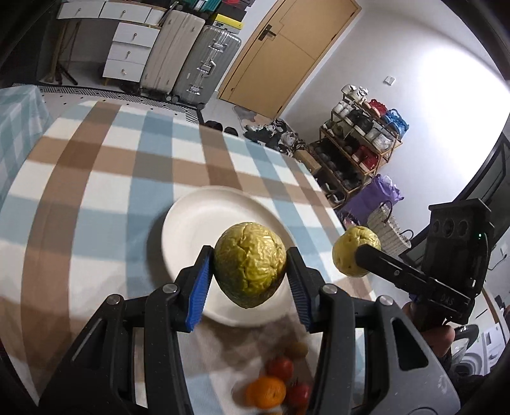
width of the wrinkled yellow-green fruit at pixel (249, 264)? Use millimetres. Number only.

43

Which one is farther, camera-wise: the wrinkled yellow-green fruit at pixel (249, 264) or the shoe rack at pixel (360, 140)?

shoe rack

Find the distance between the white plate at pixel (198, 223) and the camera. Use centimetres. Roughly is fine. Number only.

25

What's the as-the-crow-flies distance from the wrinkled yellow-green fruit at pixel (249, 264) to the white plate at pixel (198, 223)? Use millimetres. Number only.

169

